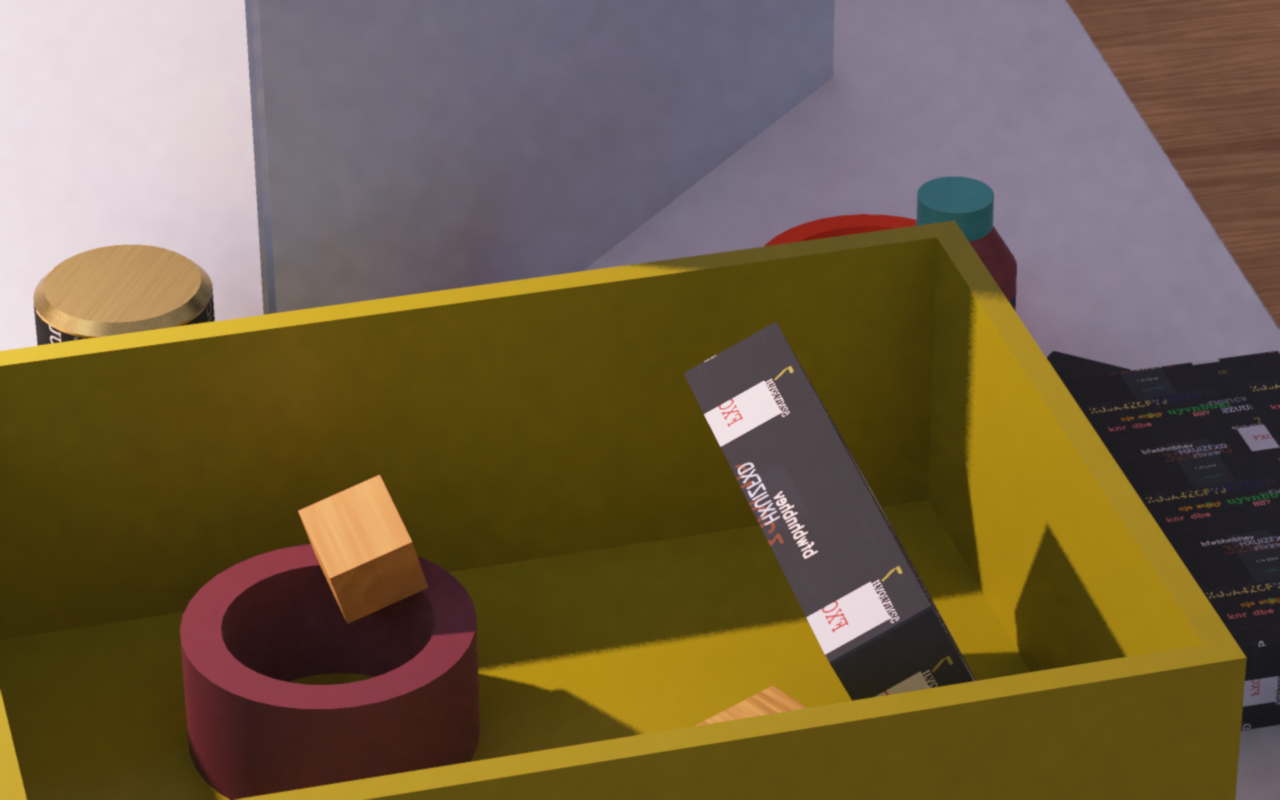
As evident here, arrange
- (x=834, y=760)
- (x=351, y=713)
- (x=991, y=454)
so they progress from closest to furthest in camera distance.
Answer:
(x=834, y=760)
(x=351, y=713)
(x=991, y=454)

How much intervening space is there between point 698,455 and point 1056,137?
0.369 metres

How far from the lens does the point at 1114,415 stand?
67.06 inches

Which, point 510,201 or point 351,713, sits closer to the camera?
point 351,713

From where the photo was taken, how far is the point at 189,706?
5.121 ft

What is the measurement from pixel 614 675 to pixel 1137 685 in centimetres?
26.5

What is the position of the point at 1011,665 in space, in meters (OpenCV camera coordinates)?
(0.136, 0.097, 1.623)

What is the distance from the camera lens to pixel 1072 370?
1761 mm

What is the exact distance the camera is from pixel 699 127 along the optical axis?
6.347ft

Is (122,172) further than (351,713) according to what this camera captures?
Yes

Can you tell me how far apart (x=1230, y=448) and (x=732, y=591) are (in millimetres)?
198

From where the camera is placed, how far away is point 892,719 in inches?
54.99

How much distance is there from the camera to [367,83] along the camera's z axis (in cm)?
169.4

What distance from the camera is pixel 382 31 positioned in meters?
1.693

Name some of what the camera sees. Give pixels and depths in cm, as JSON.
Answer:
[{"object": "box", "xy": [824, 522], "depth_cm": 147.2}]

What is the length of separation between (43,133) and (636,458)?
0.262 m

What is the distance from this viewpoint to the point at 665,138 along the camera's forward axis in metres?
1.911

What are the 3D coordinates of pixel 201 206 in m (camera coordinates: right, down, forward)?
(-0.166, -0.073, 1.675)
